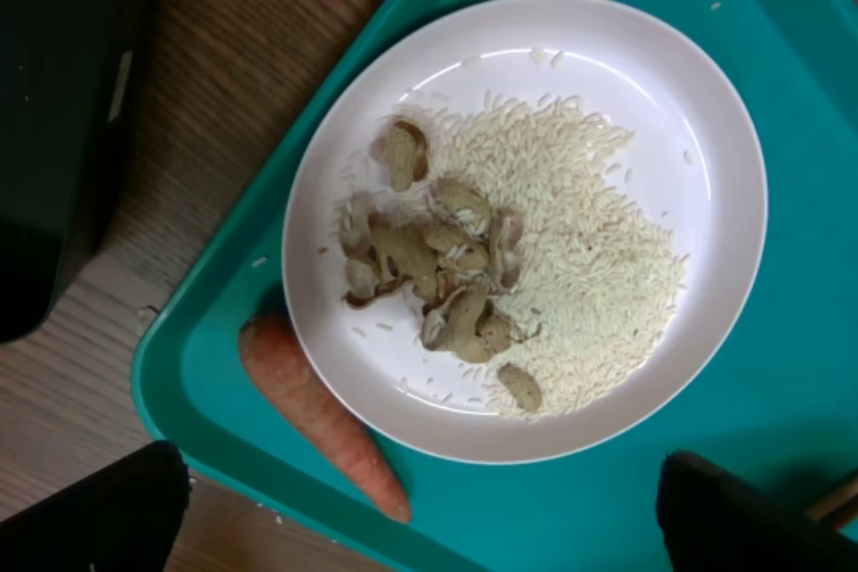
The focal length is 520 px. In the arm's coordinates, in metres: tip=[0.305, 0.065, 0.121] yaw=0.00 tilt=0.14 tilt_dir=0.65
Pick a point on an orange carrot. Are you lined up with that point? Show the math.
Orange carrot: pixel (280, 371)
Going straight down, the gripper lands at: (392, 271)
Offset right in the image ≈ -0.043 m
Offset up in the image ≈ -0.036 m
Image right, in the arm's axes = (cos(yaw), sin(yaw)) = (cos(0.00), sin(0.00)) = (1.000, 0.000)
Image up, in the arm's axes = (-sin(yaw), cos(yaw)) = (0.000, 1.000)
Move = offset right · image right + offset up · image up = -0.043 · (1.000, 0.000) + (-0.036) · (0.000, 1.000) = (-0.043, -0.036) m
Target = tip + move = (0.305, 0.065) + (-0.043, -0.036) = (0.262, 0.029) m
Length of the move = √((-0.043)² + (-0.036)²) = 0.056 m
Lined up (within 0.02 m)? 0.056 ≥ 0.02, so no
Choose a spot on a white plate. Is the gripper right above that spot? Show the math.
White plate: pixel (642, 77)
Going straight down, the gripper lands at: (392, 271)
Offset right in the image ≈ 0.092 m
Offset up in the image ≈ 0.070 m
Image right, in the arm's axes = (cos(yaw), sin(yaw)) = (cos(0.00), sin(0.00)) = (1.000, 0.000)
Image up, in the arm's axes = (-sin(yaw), cos(yaw)) = (0.000, 1.000)
Move = offset right · image right + offset up · image up = 0.092 · (1.000, 0.000) + 0.070 · (0.000, 1.000) = (0.092, 0.070) m
Target = tip + move = (0.305, 0.065) + (0.092, 0.070) = (0.397, 0.135) m
Length of the move = √(0.092² + 0.070²) = 0.116 m
Lined up (within 0.02 m)? 0.116 ≥ 0.02, so no
